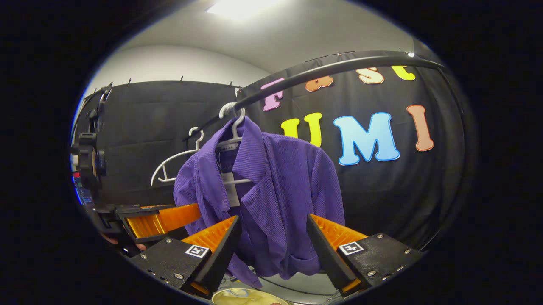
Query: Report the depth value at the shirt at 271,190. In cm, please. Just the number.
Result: 23.8
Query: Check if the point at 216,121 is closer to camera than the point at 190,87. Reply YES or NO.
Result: YES.
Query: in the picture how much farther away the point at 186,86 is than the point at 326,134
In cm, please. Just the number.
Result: 18.2
